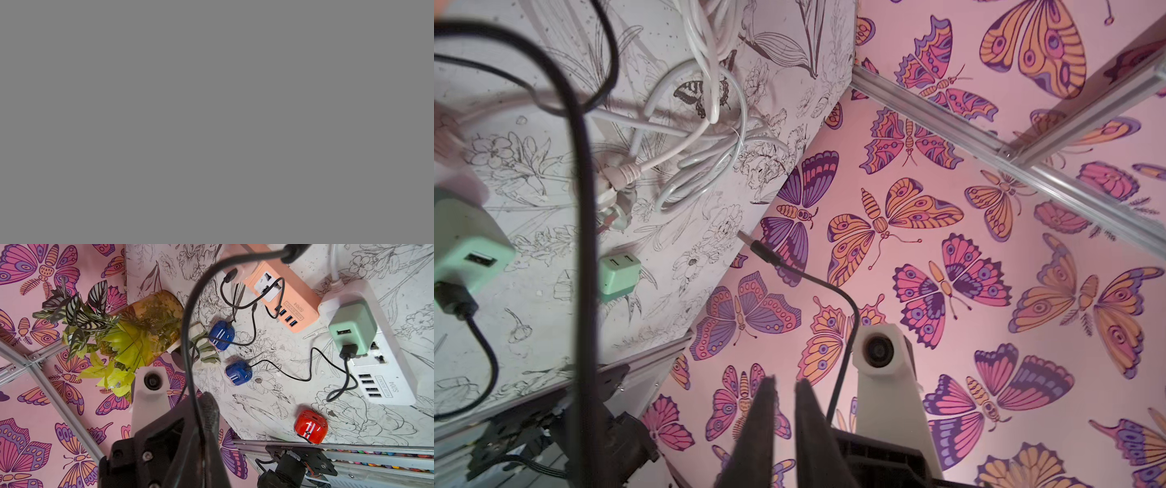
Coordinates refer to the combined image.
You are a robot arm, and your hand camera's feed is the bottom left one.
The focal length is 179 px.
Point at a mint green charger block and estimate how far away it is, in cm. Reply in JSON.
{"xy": [352, 327], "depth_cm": 17.8}
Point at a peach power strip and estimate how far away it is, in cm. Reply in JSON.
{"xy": [287, 297], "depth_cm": 25.5}
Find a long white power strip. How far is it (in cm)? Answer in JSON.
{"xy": [382, 378], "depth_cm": 22.8}
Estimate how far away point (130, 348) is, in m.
0.419
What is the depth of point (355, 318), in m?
0.179
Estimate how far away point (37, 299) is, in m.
0.504
